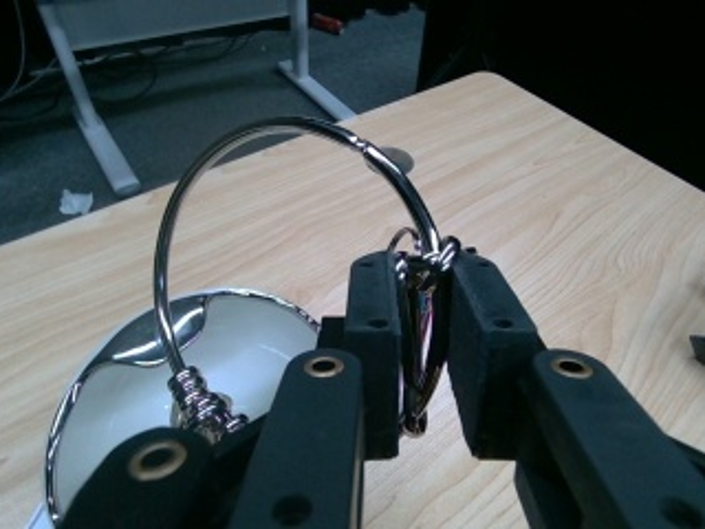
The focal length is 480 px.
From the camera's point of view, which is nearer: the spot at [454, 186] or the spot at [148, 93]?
The spot at [454, 186].
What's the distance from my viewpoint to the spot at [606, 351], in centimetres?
35.1 centimeters.
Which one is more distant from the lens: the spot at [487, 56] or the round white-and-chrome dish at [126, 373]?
The spot at [487, 56].
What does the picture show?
A black gripper holds a shiny metal ring above a light wooden table, with a round white dish with a shiny rim nearby.
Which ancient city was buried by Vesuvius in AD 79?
Pompeii
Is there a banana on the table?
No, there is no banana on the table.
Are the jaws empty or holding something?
The jaws are holding something.
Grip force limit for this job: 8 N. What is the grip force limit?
The grip force limit is 8 N.
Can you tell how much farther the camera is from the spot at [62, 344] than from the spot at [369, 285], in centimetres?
23.8 centimeters.
